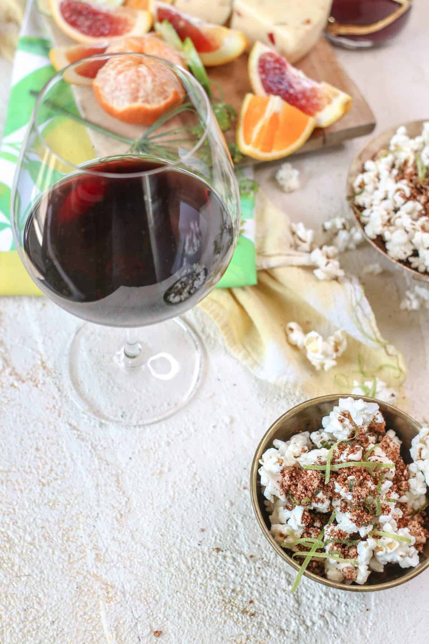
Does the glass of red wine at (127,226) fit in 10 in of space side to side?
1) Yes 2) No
1

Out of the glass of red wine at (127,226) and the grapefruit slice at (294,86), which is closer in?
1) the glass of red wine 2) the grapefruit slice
1

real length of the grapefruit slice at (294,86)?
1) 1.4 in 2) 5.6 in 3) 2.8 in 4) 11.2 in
3

